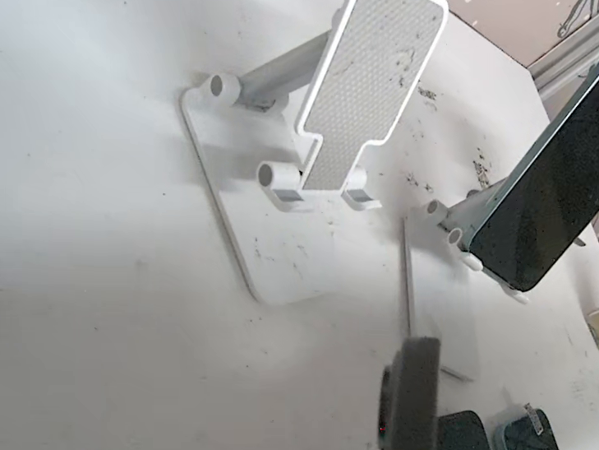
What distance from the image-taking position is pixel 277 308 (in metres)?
0.27

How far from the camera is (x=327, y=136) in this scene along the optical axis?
0.25 m

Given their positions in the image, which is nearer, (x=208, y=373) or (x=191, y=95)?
(x=208, y=373)

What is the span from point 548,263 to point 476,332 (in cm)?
7.5

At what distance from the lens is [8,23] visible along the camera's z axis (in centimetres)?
25.4

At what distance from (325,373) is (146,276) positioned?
9.6 cm

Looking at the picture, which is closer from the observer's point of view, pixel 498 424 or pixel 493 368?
pixel 498 424

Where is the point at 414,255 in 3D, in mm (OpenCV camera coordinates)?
(78, 20, 361)

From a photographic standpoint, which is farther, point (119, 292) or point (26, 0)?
point (26, 0)

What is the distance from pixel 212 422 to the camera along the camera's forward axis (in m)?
0.22

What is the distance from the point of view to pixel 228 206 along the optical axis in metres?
0.28

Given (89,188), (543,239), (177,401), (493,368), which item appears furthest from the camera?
(493,368)

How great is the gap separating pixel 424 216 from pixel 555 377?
0.19 meters

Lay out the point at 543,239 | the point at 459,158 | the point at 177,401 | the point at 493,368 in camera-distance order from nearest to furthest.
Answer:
1. the point at 177,401
2. the point at 543,239
3. the point at 493,368
4. the point at 459,158

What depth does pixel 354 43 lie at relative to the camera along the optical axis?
0.23 metres

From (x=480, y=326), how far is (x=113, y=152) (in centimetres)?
26.8

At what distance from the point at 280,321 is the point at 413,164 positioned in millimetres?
209

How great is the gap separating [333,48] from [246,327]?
118 millimetres

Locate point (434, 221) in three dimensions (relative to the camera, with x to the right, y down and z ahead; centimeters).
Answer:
(9.6, -0.1, 38.3)

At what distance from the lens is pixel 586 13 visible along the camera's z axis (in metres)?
0.76

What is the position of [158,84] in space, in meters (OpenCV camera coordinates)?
(-0.065, -0.061, 0.294)

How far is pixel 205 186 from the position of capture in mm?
281

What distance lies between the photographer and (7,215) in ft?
0.70
